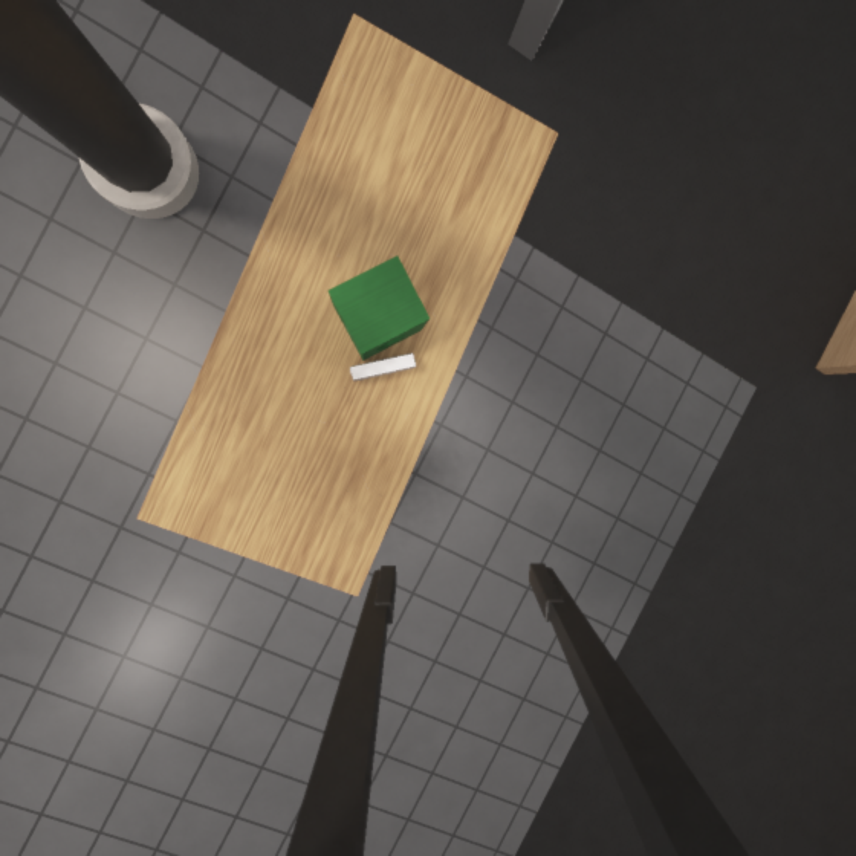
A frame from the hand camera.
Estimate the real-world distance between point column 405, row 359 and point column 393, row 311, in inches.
2.2
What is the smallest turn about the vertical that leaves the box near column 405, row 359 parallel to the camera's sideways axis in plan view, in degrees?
13
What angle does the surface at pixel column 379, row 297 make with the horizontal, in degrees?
0
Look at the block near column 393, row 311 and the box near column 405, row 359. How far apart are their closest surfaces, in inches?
0.2
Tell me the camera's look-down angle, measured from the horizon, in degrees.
81
